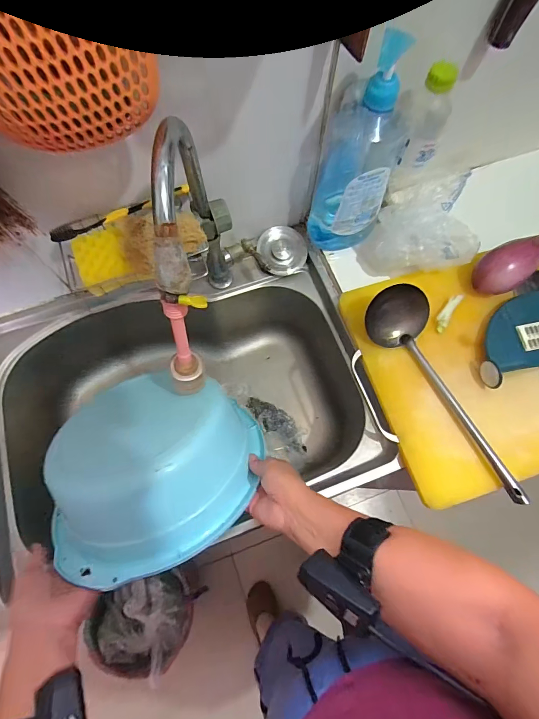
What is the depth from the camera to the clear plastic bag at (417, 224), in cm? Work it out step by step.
Edge pixels: (356, 248), (479, 248)
Actual span parallel to the image plane ≈ 18.5 cm
Span in the image = 479 − 356 = 123 px
Focal length ≈ 360 px
Depth = focal length × actual span ÷ span in the image = 360 × 18.5 ÷ 123 = 54.1 cm
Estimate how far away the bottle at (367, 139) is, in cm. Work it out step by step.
Edge pixels: (408, 32), (322, 250)
Actual span parallel to the image plane ≈ 31.7 cm
Span in the image = √((408 − 322)² + (250 − 32)²) = 234 px
Depth = focal length × actual span ÷ span in the image = 360 × 31.7 ÷ 234 = 48.8 cm
